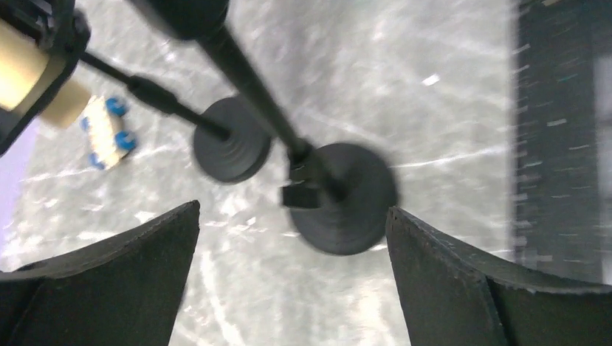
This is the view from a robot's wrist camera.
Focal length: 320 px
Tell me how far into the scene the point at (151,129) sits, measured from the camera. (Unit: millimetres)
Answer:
449mm.
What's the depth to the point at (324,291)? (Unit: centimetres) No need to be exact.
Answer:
32cm.
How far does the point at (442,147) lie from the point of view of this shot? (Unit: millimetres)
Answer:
309mm.
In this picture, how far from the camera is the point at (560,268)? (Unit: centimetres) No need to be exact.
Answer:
26cm.
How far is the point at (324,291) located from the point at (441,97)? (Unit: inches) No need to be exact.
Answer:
9in.
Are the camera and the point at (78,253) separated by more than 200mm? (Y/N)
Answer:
N.
